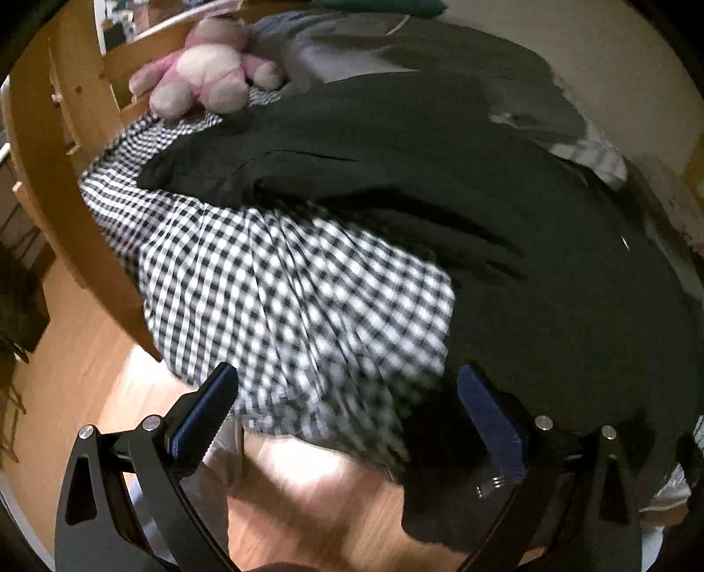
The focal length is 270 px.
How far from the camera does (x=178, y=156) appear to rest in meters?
0.23

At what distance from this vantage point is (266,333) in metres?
0.17

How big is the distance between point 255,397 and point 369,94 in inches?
10.89

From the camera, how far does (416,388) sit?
170 mm

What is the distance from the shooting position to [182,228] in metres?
0.20

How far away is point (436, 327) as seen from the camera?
0.18 metres

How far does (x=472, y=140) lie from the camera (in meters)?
0.19

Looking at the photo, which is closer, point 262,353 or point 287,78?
point 262,353

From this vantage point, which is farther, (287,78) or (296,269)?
(287,78)

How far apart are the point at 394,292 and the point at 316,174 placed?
4.13 inches

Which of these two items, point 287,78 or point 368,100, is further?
point 287,78

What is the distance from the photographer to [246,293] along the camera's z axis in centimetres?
18.1

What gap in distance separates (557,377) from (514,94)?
19.48 inches

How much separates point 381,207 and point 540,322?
0.15 m

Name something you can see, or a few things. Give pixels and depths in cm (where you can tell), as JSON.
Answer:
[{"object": "wooden floor", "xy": [79, 387]}, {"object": "pink plush toy", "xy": [203, 79]}, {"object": "checked sheet", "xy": [273, 286], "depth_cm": 18.0}]

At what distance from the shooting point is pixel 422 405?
0.17 meters

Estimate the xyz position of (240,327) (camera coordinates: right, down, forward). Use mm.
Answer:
(-75, 25, 179)

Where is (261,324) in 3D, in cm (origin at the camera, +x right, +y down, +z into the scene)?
(-5.8, 2.2, 17.6)
